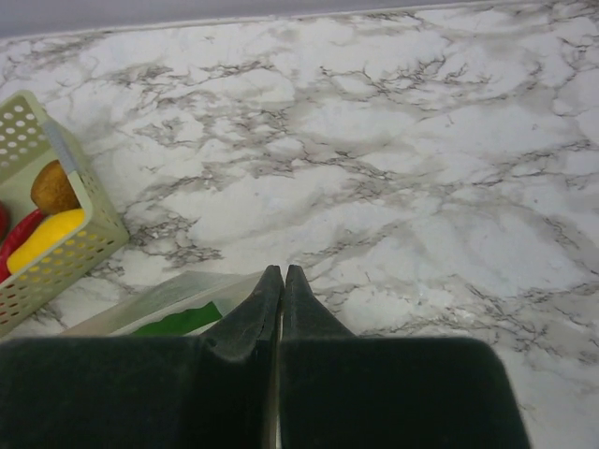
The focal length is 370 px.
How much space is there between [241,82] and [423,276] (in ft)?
1.069

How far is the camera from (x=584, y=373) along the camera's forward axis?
1.059 ft

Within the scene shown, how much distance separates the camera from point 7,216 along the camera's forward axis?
0.472 meters

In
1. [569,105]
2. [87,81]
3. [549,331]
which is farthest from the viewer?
[87,81]

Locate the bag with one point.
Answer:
[169, 297]

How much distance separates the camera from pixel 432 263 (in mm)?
371

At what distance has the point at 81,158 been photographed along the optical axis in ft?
1.476

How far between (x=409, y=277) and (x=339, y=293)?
0.073 m

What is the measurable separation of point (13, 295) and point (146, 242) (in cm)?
14.0

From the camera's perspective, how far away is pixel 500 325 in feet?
1.130

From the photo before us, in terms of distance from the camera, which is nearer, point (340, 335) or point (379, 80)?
point (340, 335)

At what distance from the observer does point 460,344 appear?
0.111 feet

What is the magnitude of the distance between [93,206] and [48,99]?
0.903 feet

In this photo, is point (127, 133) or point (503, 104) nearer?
point (503, 104)

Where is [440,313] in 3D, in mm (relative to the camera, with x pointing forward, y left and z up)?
(357, -135, -85)

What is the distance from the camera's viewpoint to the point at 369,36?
45.9 cm

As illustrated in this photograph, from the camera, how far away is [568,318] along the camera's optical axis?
33.7cm

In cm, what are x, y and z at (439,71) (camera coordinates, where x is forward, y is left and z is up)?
(42.9, -16.2, 18.2)
